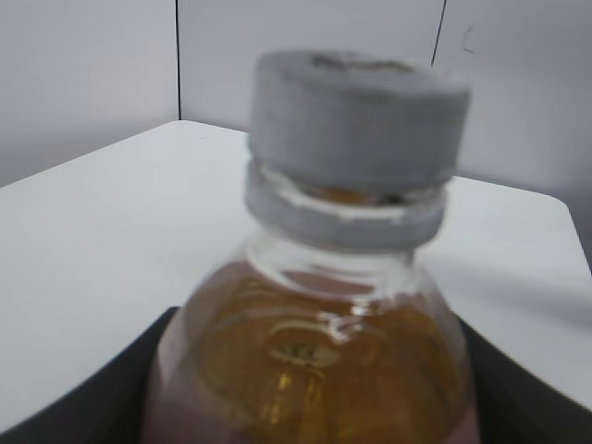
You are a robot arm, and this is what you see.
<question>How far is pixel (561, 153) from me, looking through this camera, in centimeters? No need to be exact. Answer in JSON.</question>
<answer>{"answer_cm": 58}</answer>
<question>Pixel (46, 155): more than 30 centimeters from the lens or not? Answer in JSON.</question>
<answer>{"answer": true}</answer>
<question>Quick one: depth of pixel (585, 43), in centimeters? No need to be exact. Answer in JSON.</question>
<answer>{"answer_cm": 52}</answer>
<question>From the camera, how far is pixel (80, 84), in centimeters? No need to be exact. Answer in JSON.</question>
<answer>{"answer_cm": 59}</answer>
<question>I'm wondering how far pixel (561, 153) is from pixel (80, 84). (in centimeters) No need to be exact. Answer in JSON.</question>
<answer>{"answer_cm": 62}</answer>
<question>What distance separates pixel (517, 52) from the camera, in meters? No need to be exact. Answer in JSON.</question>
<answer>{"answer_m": 0.55}</answer>
